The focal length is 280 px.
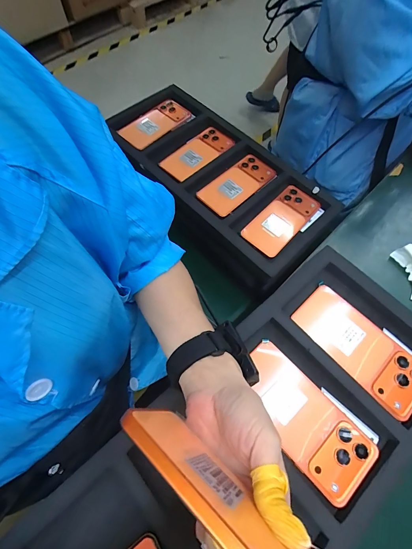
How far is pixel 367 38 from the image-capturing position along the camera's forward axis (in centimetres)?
46.5

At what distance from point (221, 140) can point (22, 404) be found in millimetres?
575

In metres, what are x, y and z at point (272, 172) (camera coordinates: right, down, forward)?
(0.135, -0.208, 0.578)

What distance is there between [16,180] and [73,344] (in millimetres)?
129

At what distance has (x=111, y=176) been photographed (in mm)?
229

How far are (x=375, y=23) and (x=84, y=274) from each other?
56.2 centimetres

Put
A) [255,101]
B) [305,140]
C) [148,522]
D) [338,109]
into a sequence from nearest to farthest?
[148,522] → [338,109] → [305,140] → [255,101]

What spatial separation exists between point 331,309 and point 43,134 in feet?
1.151

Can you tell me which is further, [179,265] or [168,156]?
[168,156]

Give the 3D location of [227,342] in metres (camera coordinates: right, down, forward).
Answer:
(0.021, 0.068, 0.282)

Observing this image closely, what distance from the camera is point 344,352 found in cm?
34.7

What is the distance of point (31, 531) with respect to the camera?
0.859 feet

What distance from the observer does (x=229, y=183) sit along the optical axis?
21.94 inches

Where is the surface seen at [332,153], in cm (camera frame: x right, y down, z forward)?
(30.0, -28.6, 67.3)

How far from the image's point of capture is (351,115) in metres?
0.621

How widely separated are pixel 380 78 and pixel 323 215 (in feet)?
0.773

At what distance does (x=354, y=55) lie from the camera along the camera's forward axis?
49.7 cm

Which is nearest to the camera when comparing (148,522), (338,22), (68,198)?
(68,198)

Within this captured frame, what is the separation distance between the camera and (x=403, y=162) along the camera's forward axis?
516mm

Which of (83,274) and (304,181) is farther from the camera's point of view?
(304,181)

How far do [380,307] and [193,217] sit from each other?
33.6 centimetres

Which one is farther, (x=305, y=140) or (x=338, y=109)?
(x=305, y=140)

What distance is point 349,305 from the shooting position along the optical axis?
0.372 m
